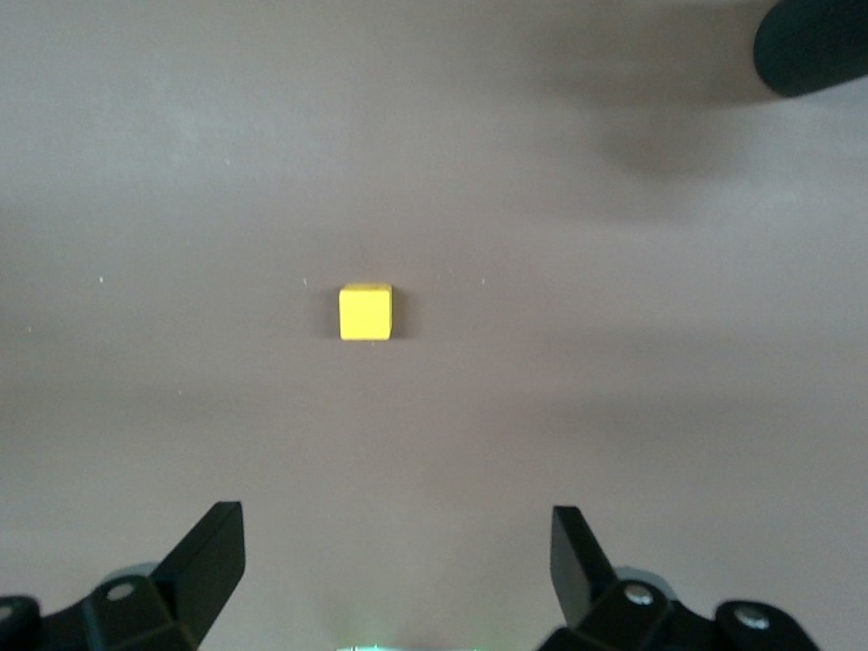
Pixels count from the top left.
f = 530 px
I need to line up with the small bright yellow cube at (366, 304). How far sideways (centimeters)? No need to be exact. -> left 6 centimeters
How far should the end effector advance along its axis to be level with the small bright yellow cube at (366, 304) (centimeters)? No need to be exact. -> 36 centimeters
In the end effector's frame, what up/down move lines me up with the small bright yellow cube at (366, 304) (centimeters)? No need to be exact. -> up 4 centimeters
